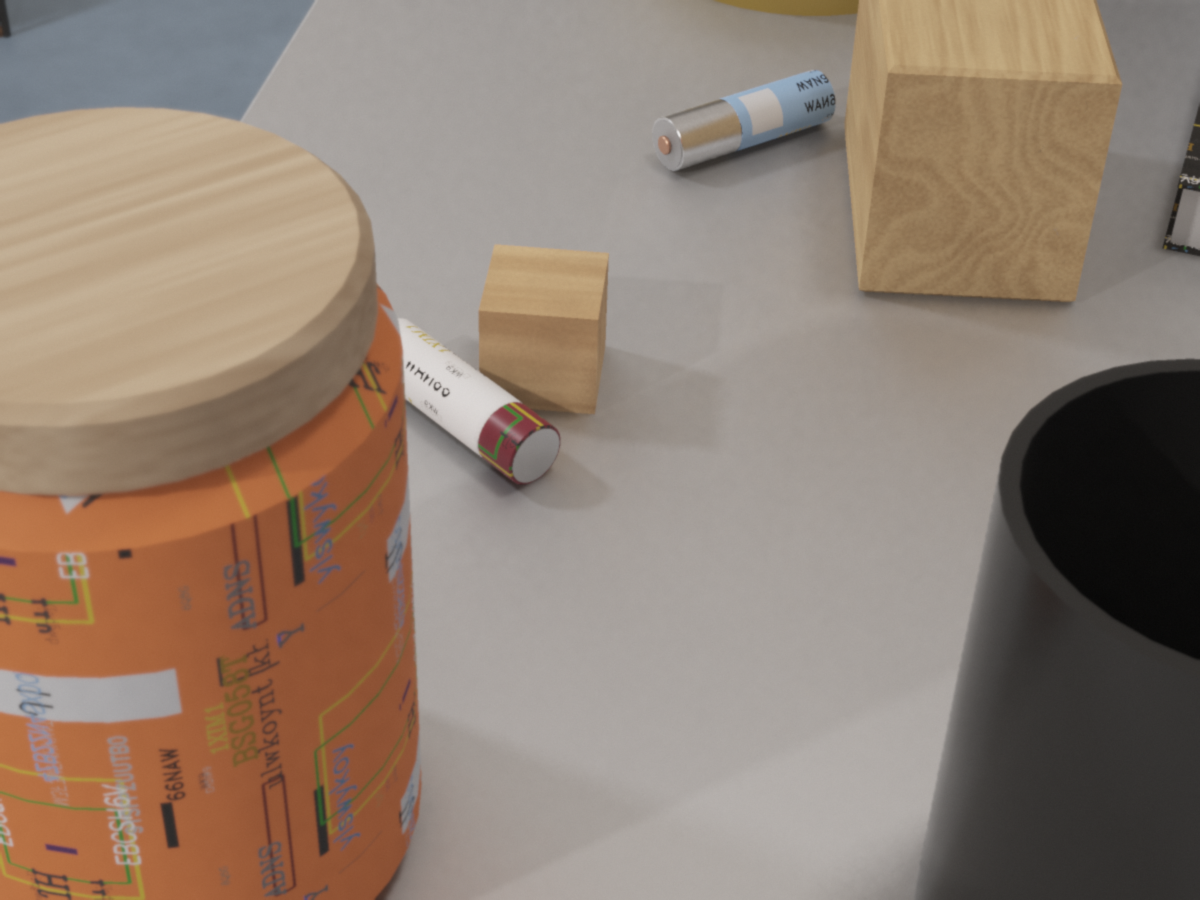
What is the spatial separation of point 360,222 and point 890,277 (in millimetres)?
221

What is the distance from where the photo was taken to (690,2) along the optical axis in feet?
1.951

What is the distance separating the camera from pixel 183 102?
1.907m

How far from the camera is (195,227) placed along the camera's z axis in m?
0.278

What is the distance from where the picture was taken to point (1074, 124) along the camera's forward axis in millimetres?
448

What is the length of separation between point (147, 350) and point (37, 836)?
8.2 cm

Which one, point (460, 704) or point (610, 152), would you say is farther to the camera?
point (610, 152)

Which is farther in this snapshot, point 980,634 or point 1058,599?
point 980,634

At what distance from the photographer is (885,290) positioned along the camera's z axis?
479 mm

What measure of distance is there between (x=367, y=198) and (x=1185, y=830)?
0.972 feet

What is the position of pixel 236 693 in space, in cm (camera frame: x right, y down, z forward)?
(-5.1, 3.4, 27.9)

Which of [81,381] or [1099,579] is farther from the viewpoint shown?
[1099,579]

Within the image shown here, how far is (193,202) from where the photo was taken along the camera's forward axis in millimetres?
283

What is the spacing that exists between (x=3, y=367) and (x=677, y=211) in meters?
0.276

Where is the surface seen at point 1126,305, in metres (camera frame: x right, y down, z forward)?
(0.126, -0.035, 0.480)

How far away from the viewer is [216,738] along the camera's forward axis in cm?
28.3

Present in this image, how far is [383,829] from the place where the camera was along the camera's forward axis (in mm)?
325
